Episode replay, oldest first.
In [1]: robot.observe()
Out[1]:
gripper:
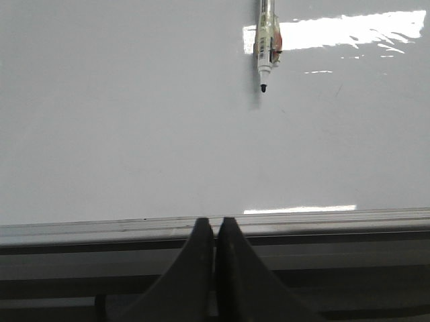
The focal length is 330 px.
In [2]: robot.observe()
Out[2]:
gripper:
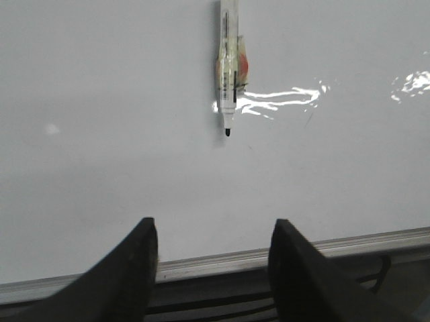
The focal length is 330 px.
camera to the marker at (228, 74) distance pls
Roughly 28 centimeters.
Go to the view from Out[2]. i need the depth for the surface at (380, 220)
Roughly 34 centimeters.
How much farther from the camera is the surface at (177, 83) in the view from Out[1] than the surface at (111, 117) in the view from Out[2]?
5 centimeters.
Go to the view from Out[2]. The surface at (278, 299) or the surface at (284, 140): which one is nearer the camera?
The surface at (278, 299).
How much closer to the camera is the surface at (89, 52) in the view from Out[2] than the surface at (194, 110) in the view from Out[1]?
5 centimeters.
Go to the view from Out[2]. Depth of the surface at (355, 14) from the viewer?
Roughly 31 centimeters.
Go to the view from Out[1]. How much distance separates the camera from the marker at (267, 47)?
Roughly 34 centimeters.
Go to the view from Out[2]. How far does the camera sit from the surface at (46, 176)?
Roughly 31 centimeters.
